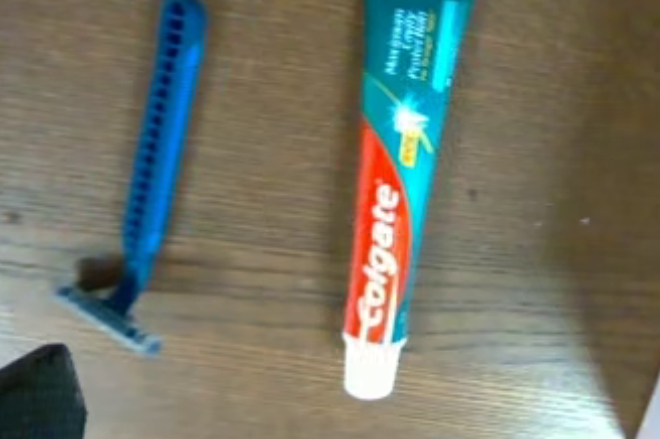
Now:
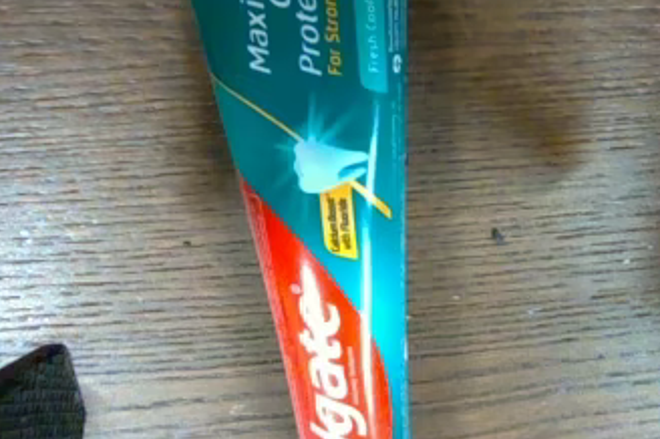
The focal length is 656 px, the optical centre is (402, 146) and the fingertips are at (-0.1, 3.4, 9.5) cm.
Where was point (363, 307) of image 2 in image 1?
[410, 196]
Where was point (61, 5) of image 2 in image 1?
[300, 32]
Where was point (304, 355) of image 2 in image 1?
[372, 220]
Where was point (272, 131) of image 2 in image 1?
[388, 100]
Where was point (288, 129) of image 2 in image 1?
[396, 100]
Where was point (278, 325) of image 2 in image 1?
[361, 204]
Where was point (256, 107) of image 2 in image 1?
[383, 88]
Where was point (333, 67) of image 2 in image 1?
[422, 76]
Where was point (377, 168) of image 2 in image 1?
[431, 126]
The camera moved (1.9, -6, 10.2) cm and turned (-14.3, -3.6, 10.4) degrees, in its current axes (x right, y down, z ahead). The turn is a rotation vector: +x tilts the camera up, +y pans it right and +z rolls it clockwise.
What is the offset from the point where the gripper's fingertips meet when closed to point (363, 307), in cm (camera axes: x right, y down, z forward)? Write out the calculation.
Match in image 1: (410, 196)
Lens distortion: small
Without the rotation = (410, 196) rotated by (14.3, 3.6, -10.4) degrees = (446, 26)
Disparity in y = 26 − 307 = -281 px
Pixels from centre = 26 − 146 = -120 px
Depth = (focal length × move down − pixels from centre × move ahead) / disparity = (656 × (-6) − (-120) × 10.2) / (-281) = (-3936 − (-1224)) / (-281) = -2712 / (-281) = 9.7 cm
Right of the camera = (x − centre x) × depth / focal length = (363 − 402) × 9.7 / 656 = -0.6 cm
Down from the camera = (y − centre y) × depth / focal length = (307 − 146) × 9.7 / 656 = 2.4 cm
Offset = (right, down, depth) − fingertips = (-0.6, 2.4, 9.7) − (-0.1, 3.4, 9.5) = (-0.5, -1.0, 0.2) cm
Between the fingers? maybe
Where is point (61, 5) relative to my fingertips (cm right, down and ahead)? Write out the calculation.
Match in image 1: (300, 32)
Lens distortion: small
Without the rotation = (300, 32) rotated by (14.3, 3.6, -10.4) degrees = (300, -127)
Disparity in x = 300 − 61 = 239 px
Pixels from centre = 300 − 402 = -102 px
Depth = (focal length × move right − pixels from centre × move ahead) / disparity = (656 × 1.9 − (-102) × 10.2) / 239 = (1246.4 − (-1040.4)) / 239 = 2286.8 / 239 = 9.6 cm
Right of the camera = (x − centre x) × depth / focal length = (61 − 402) × 9.6 / 656 = -5.0 cm
Down from the camera = (y − centre y) × depth / focal length = (5 − 146) × 9.6 / 656 = -2.1 cm
Offset = (right, down, depth) − fingertips = (-5.0, -2.1, 9.6) − (-0.1, 3.4, 9.5) = (-4.9, -5.5, 0.1) cm
Between the fingers? no
